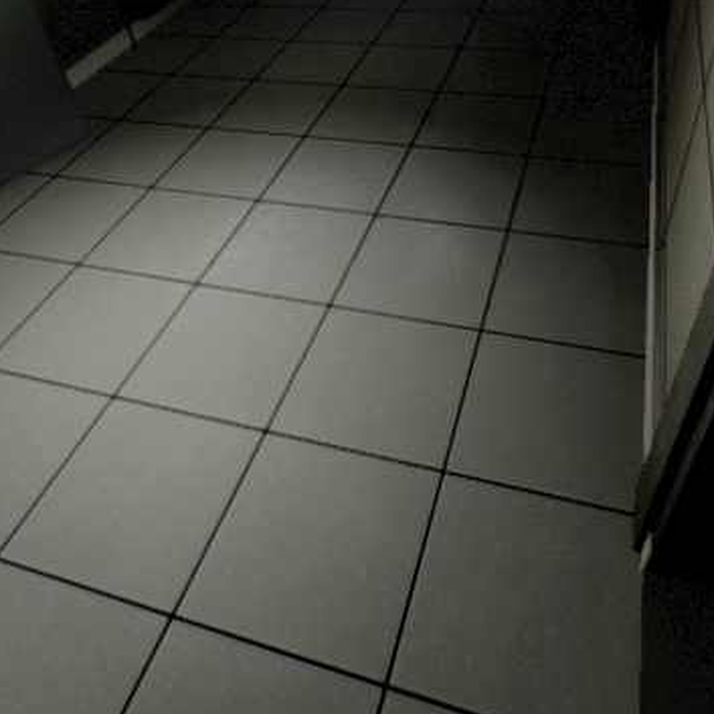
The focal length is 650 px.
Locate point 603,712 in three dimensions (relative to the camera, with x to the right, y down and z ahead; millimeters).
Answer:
(480, 673, 1316)

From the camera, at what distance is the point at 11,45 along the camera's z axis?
2.57 metres

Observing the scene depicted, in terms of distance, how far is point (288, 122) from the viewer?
296cm

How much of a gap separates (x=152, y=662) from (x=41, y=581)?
14.4 inches

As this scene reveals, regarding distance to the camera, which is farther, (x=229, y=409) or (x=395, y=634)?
(x=229, y=409)

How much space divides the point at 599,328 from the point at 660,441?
670 mm

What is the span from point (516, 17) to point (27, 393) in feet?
10.4

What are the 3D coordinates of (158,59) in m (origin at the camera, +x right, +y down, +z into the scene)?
(-1.14, -1.73, 3.60)

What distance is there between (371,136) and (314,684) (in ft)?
7.09

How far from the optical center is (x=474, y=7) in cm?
365

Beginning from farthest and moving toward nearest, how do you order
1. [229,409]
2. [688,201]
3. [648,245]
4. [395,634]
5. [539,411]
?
[648,245], [229,409], [539,411], [688,201], [395,634]

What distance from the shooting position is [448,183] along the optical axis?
2503 millimetres

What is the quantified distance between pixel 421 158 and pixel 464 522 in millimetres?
1613

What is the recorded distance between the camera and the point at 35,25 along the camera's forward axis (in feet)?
8.57

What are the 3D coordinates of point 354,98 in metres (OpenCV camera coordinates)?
(0.00, -1.28, 3.05)

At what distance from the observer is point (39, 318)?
225cm

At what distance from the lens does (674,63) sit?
7.47ft

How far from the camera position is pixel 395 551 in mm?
1572

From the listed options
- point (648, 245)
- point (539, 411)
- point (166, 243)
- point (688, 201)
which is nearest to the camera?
point (688, 201)

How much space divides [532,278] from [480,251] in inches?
8.5

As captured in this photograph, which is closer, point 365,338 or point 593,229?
point 365,338

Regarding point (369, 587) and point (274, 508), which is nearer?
point (369, 587)

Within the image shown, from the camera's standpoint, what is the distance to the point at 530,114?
278 centimetres
